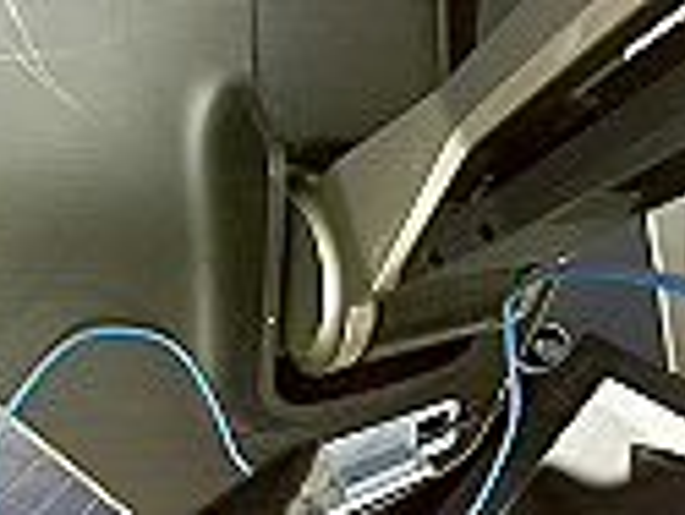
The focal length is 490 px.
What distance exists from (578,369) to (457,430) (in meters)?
0.60

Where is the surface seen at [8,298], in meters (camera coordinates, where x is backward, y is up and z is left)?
(-0.260, -0.021, 0.169)

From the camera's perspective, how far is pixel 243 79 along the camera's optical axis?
0.969ft

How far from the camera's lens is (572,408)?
906 millimetres

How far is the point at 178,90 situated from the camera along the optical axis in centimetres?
28.1

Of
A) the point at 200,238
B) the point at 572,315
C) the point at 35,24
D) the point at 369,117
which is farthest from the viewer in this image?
the point at 572,315

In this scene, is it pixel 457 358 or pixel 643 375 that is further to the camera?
pixel 643 375

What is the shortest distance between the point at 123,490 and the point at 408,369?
218 millimetres

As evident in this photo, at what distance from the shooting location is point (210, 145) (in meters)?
0.29

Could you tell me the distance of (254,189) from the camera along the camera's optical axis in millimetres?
285

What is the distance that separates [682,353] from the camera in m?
1.57

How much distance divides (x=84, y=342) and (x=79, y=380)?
23 millimetres

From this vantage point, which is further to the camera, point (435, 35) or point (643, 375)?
point (643, 375)

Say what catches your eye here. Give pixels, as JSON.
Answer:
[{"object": "blue cable", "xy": [101, 331]}]

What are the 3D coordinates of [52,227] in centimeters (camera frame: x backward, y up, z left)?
(-26.4, 1.5, 14.9)

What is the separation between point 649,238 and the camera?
41.53 inches

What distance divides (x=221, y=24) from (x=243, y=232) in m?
0.12

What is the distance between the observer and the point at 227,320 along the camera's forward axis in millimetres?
313
